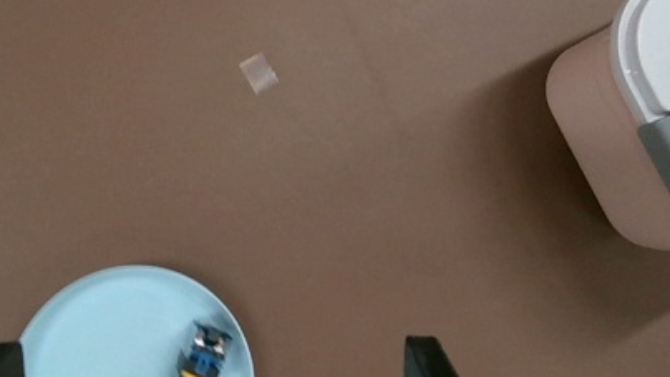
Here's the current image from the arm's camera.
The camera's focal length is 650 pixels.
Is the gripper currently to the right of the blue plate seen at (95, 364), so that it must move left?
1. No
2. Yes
2
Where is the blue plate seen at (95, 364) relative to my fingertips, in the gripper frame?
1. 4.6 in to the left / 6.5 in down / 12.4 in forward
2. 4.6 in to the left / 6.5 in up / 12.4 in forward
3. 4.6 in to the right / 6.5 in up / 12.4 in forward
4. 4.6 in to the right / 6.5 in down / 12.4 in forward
1
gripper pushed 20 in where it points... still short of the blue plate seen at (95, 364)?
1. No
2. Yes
1
